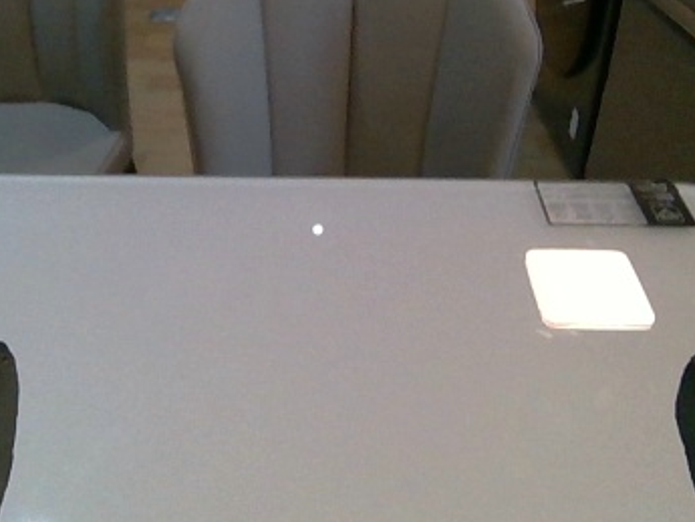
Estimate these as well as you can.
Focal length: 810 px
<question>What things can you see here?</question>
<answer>A table, padded chairs, a bright white square, a flat rectangular item and a wooden floor.</answer>
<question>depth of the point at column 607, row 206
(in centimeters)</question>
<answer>The point at column 607, row 206 lies at roughly 79.2 cm from the camera.</answer>
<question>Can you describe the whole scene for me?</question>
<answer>A pale grey tabletop fills most of the view, with a bright white rounded square and a flat grey-and-black item towards the right. Padded chairs with vertical seams stand behind the table on a wooden floor. Dark shapes poke in at the left and right edges, probably the gripper's fingers.</answer>
